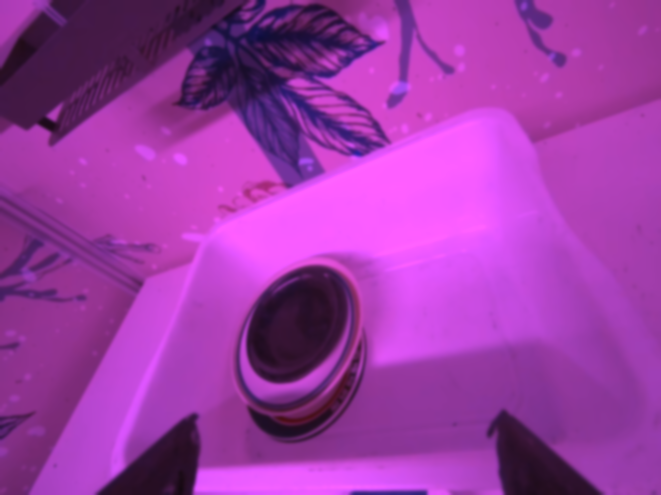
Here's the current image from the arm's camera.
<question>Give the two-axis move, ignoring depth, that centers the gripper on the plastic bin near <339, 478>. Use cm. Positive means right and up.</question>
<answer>(-0.4, -10.3)</answer>
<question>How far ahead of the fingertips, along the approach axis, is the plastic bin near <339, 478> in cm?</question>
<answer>4.3</answer>
